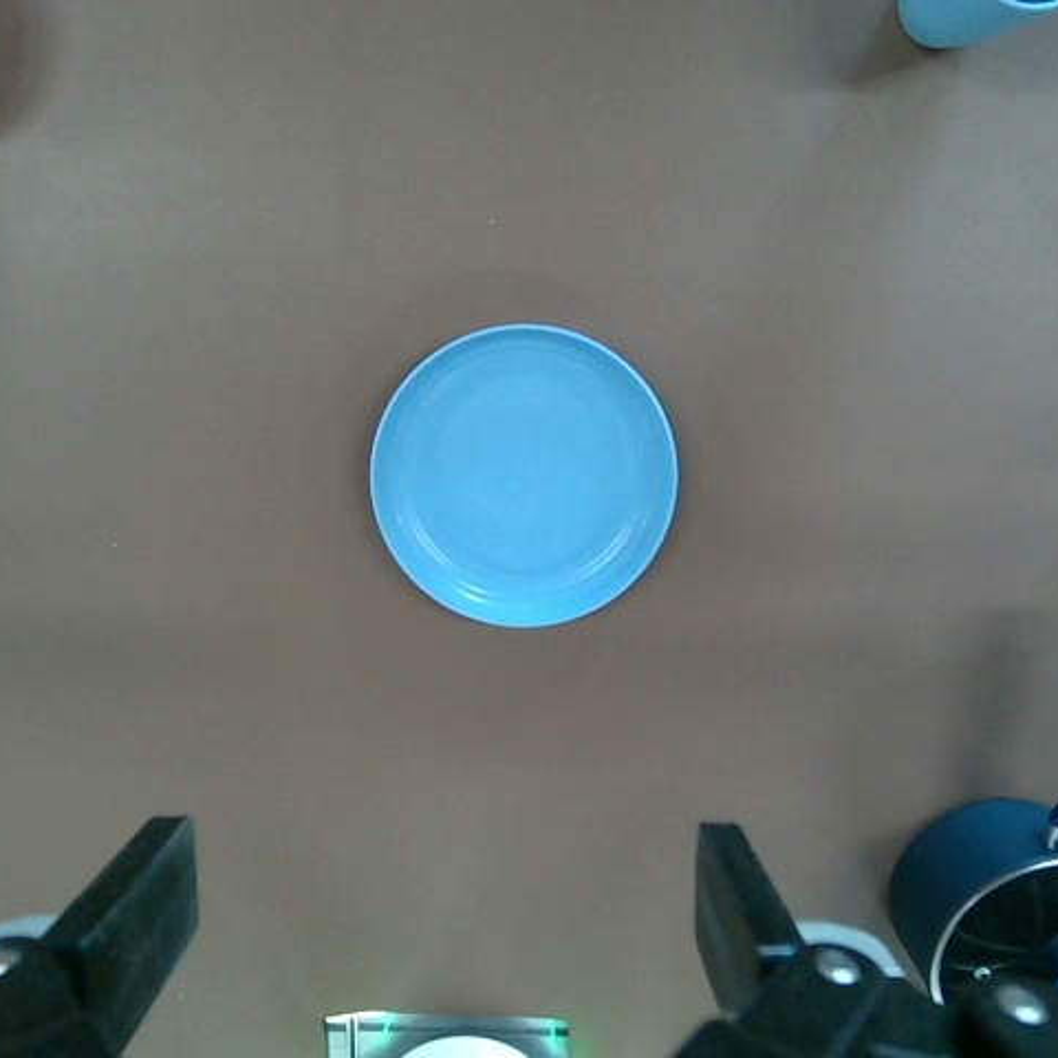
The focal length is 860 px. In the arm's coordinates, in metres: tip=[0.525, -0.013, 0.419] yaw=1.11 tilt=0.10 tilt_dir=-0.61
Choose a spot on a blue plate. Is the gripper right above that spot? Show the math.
Blue plate: at (521, 450)
Spot straight below the gripper: (496, 487)
Offset right in the image: about 0.016 m
Offset up in the image: about 0.024 m
Image right, in the arm's axes = (cos(yaw), sin(yaw)) = (cos(1.11), sin(1.11)) = (0.445, 0.896)
Image up, in the arm's axes = (-sin(yaw), cos(yaw)) = (-0.896, 0.445)
Move = offset right * image right + offset up * image up = 0.016 * (0.445, 0.896) + 0.024 * (-0.896, 0.445) = (-0.014, 0.025) m
New position = tip + move = (0.525, -0.013) + (-0.014, 0.025) = (0.511, 0.012) m
Distance to move = sqrt((-0.014)^2 + 0.025^2) = 0.029 m
Lined up (within 0.02 m)? 0.029 >= 0.02, so no
